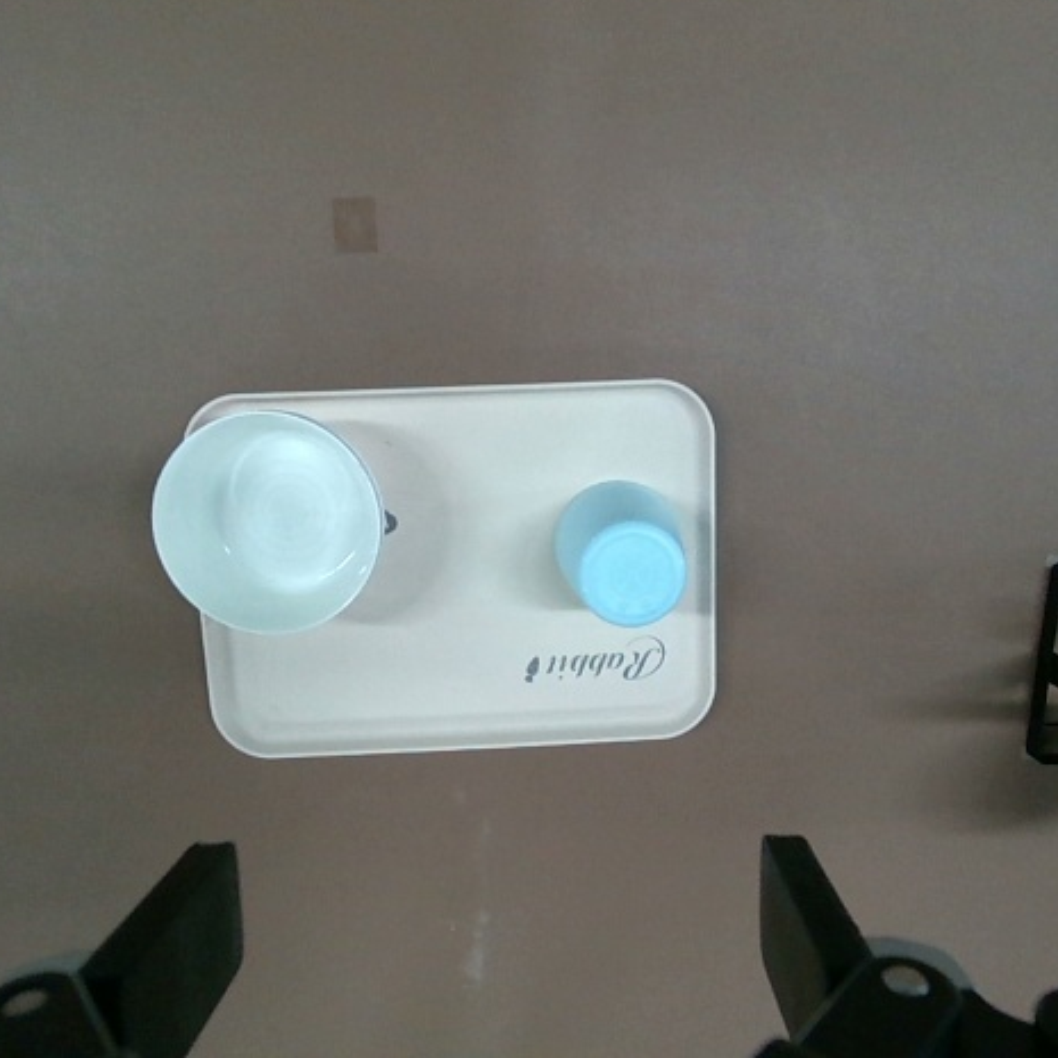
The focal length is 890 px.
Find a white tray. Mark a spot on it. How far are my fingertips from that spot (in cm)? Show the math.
Where the fingertips would meet: at (504, 855), depth ≈ 16.4 cm
White tray: at (465, 647), depth ≈ 53.6 cm
Ahead = object depth - fingertip depth = 53.6 - 16.4 = 37.2 cm
Right of the fingertips ≈ -4.7 cm
Down from the fingertips ≈ 1.4 cm
Distance = √(ahead² + right² + down²) = √(37.2² + (-4.7)² + 1.4²) = 37.5 cm
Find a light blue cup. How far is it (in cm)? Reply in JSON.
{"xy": [615, 540], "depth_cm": 44.1}
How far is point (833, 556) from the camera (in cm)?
53.8
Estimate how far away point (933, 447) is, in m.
0.53
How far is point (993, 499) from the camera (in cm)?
53.6
